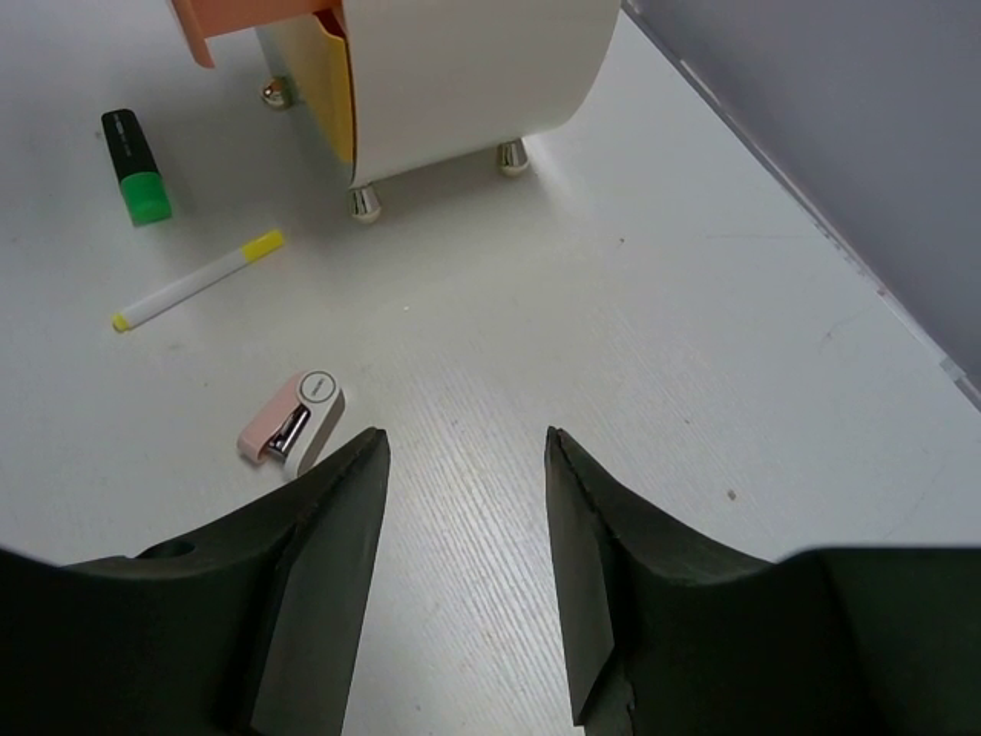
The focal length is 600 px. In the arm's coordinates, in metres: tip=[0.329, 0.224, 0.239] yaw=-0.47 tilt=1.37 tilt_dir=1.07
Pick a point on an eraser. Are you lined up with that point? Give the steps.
Eraser: at (292, 420)
Going straight down, the gripper lands at: (427, 582)
Error right in the image ≈ -0.085 m
Error up in the image ≈ 0.086 m
Image right, in the arm's axes = (cos(yaw), sin(yaw)) = (cos(-0.47), sin(-0.47)) = (0.892, -0.453)
Image up, in the arm's axes = (-sin(yaw), cos(yaw)) = (0.453, 0.892)
Move = error right × image right + error up × image up = -0.085 × (0.892, -0.453) + 0.086 × (0.453, 0.892) = (-0.037, 0.115) m
Target = tip + move = (0.329, 0.224) + (-0.037, 0.115) = (0.292, 0.339) m
Length of the move = √((-0.037)² + 0.115²) = 0.121 m
Lined up (within 0.02 m)? 0.121 ≥ 0.02, so no
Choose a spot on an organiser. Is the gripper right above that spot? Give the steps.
Organiser: at (460, 77)
Going straight down, the gripper lands at: (427, 582)
Error right in the image ≈ -0.001 m
Error up in the image ≈ 0.245 m
Image right, in the arm's axes = (cos(yaw), sin(yaw)) = (cos(-0.47), sin(-0.47)) = (0.892, -0.453)
Image up, in the arm's axes = (-sin(yaw), cos(yaw)) = (0.453, 0.892)
Move = error right × image right + error up × image up = -0.001 × (0.892, -0.453) + 0.245 × (0.453, 0.892) = (0.110, 0.219) m
Target = tip + move = (0.329, 0.224) + (0.110, 0.219) = (0.439, 0.443) m
Length of the move = √(0.110² + 0.219²) = 0.245 m
Lined up (within 0.02 m)? 0.245 ≥ 0.02, so no
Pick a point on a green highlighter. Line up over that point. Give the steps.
Green highlighter: at (135, 166)
Going straight down, the gripper lands at: (427, 582)
Error right in the image ≈ -0.224 m
Error up in the image ≈ 0.275 m
Image right, in the arm's axes = (cos(yaw), sin(yaw)) = (cos(-0.47), sin(-0.47)) = (0.892, -0.453)
Image up, in the arm's axes = (-sin(yaw), cos(yaw)) = (0.453, 0.892)
Move = error right × image right + error up × image up = -0.224 × (0.892, -0.453) + 0.275 × (0.453, 0.892) = (-0.075, 0.347) m
Target = tip + move = (0.329, 0.224) + (-0.075, 0.347) = (0.254, 0.571) m
Length of the move = √((-0.075)² + 0.347²) = 0.355 m
Lined up to begin with (within 0.02 m)? 0.355 ≥ 0.02, so no
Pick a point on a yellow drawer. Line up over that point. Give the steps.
Yellow drawer: at (314, 77)
Going straight down, the gripper lands at: (427, 582)
Error right in the image ≈ -0.081 m
Error up in the image ≈ 0.248 m
Image right, in the arm's axes = (cos(yaw), sin(yaw)) = (cos(-0.47), sin(-0.47)) = (0.892, -0.453)
Image up, in the arm's axes = (-sin(yaw), cos(yaw)) = (0.453, 0.892)
Move = error right × image right + error up × image up = -0.081 × (0.892, -0.453) + 0.248 × (0.453, 0.892) = (0.040, 0.258) m
Target = tip + move = (0.329, 0.224) + (0.040, 0.258) = (0.369, 0.482) m
Length of the move = √(0.040² + 0.258²) = 0.261 m
Lined up to begin with (within 0.02 m)? 0.261 ≥ 0.02, so no
